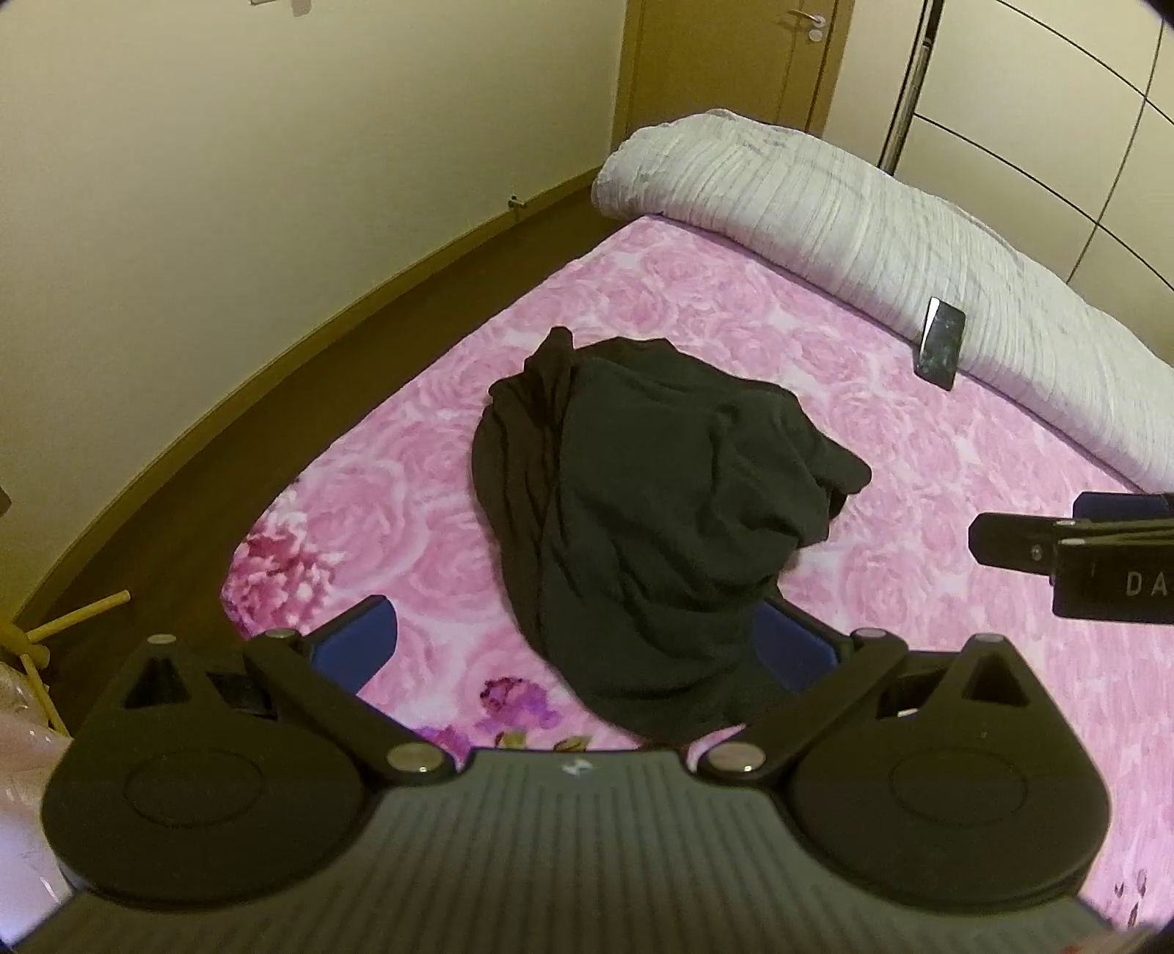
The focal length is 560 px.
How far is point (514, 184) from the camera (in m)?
1.749
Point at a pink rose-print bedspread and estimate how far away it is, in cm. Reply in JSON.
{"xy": [381, 514], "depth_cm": 48.8}
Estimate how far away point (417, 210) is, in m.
1.449
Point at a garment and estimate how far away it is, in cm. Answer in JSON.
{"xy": [650, 488], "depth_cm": 45.6}
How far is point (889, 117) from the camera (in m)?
1.460
